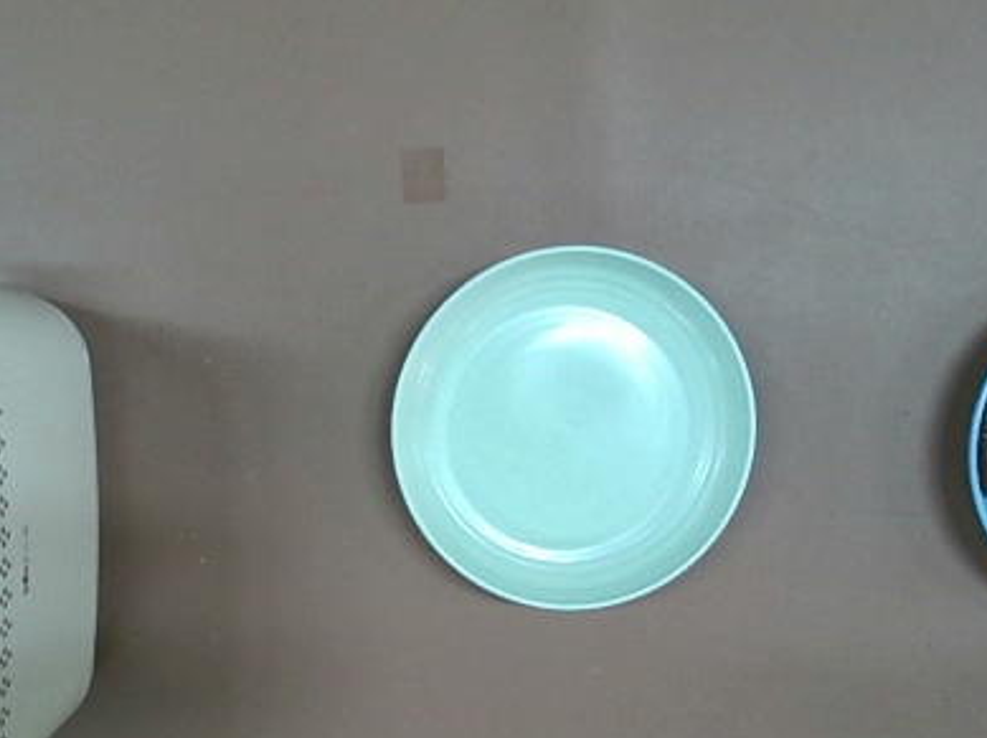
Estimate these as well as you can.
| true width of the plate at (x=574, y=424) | 20.1 cm. |
